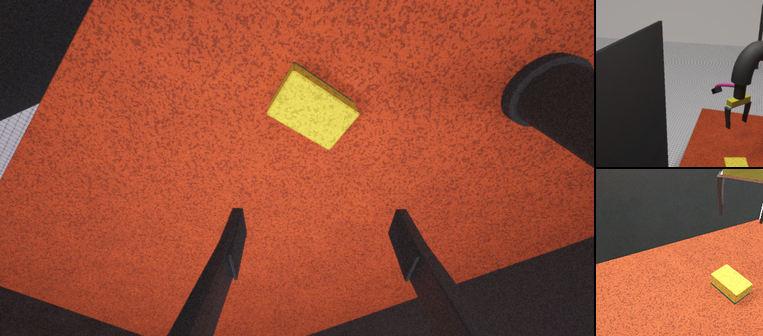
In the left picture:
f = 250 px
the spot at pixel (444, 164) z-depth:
401 mm
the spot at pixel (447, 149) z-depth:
383 mm
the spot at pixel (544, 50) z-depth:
301 mm
